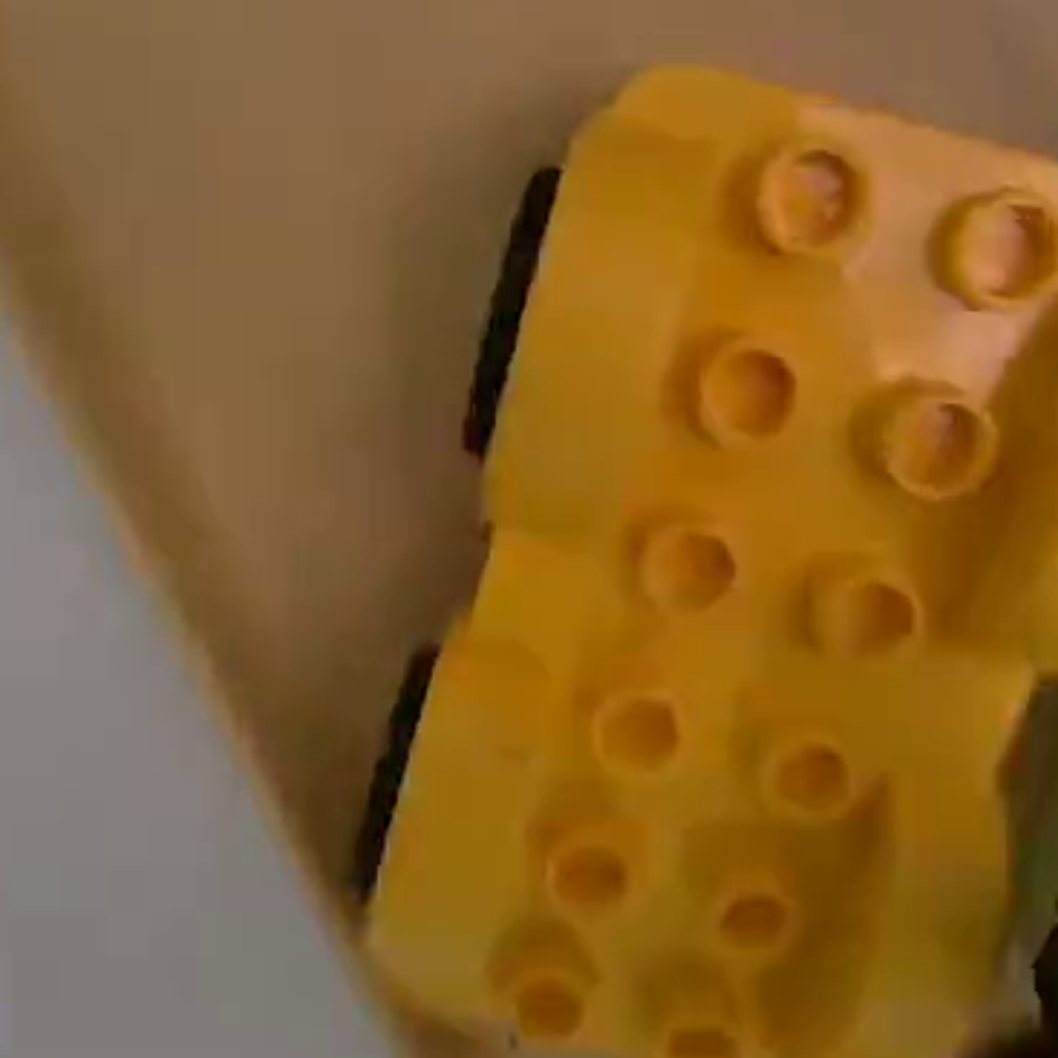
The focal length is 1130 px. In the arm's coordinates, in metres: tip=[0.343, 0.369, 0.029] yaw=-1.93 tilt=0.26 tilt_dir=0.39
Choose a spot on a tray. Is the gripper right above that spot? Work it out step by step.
Tray: pixel (217, 21)
Spot straight below the gripper: (538, 838)
Gap right in the image ≈ -0.037 m
Gap up in the image ≈ 0.082 m
Image right, in the arm's axes = (cos(yaw), sin(yaw)) = (cos(-1.93), sin(-1.93)) = (-0.352, -0.936)
Image up, in the arm's axes = (-sin(yaw), cos(yaw)) = (0.936, -0.352)
Move = gap right · image right + gap up · image up = -0.037 · (-0.352, -0.936) + 0.082 · (0.936, -0.352) = (0.090, 0.006) m
Goal = tip + move = (0.343, 0.369) + (0.090, 0.006) = (0.433, 0.375) m
Distance to move = √(0.090² + 0.006²) = 0.090 m
Lined up (within 0.02 m)? 0.090 ≥ 0.02, so no
